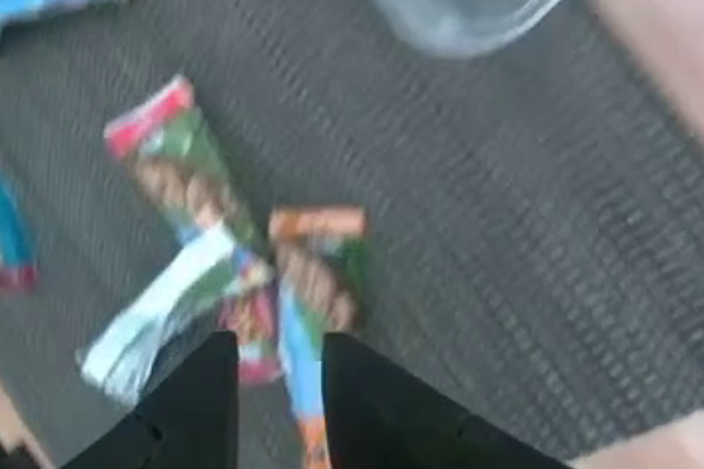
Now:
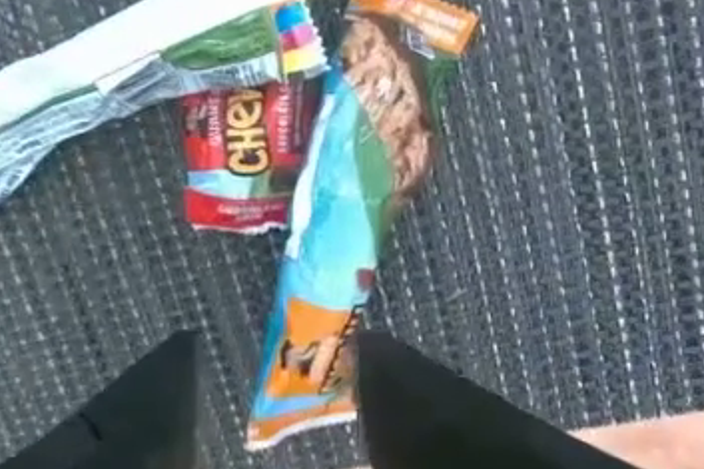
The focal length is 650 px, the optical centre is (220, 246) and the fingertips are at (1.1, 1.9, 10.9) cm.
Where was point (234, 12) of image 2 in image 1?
[210, 263]
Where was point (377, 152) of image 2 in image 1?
[316, 316]
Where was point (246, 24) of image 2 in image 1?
[218, 268]
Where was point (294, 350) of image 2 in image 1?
[311, 446]
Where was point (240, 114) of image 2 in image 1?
[240, 312]
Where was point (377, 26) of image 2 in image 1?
[293, 244]
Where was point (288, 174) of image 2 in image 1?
[273, 340]
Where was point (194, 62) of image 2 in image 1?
[202, 293]
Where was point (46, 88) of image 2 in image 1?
[138, 324]
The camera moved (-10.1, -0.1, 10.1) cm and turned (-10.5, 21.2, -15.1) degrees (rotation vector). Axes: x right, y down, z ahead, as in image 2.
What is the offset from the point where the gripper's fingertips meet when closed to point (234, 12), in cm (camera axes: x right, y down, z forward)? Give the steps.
Match in image 1: (210, 263)
Lens distortion: small
Without the rotation = (210, 263) rotated by (10.5, -21.2, 15.1) degrees = (-31, 102)
Shift in x = -31 - 234 = -265 px
Pixels from centre = -31 - 220 = -251 px
Depth = (focal length * move right - pixels from centre * move ahead) / shift = (650 * (-10.1) - (-251) * 10.1) / (-265) = (-6565 - (-2535.1)) / (-265) = -4029.9 / (-265) = 15.2 cm
Right of the camera = (x - centre x) * depth / focal length = (234 - 220) * 15.2 / 650 = 0.3 cm
Down from the camera = (y - centre y) * depth / focal length = (12 - 246) * 15.2 / 650 = -5.5 cm
From the fingertips = (right, down, depth) - fingertips = (0.3, -5.5, 15.2) - (1.1, 1.9, 10.9) = (-0.8, -7.4, 4.3) cm
Would the fingertips close on that exact spot? no
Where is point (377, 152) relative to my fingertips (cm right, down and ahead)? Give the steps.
Match in image 1: (316, 316)
Lens distortion: small
Without the rotation = (316, 316) rotated by (10.5, -21.2, 15.1) degrees = (69, 187)
Shift in x = 69 - 377 = -308 px
Pixels from centre = 69 - 220 = -151 px
Depth = (focal length * move right - pixels from centre * move ahead) / shift = (650 * (-10.1) - (-151) * 10.1) / (-308) = (-6565 - (-1525.1)) / (-308) = -5039.9 / (-308) = 16.4 cm
Right of the camera = (x - centre x) * depth / focal length = (377 - 220) * 16.4 / 650 = 4.0 cm
Down from the camera = (y - centre y) * depth / focal length = (152 - 246) * 16.4 / 650 = -2.4 cm
From the fingertips = (right, down, depth) - fingertips = (4.0, -2.4, 16.4) - (1.1, 1.9, 10.9) = (2.9, -4.3, 5.5) cm
Would the fingertips close on that exact spot? no
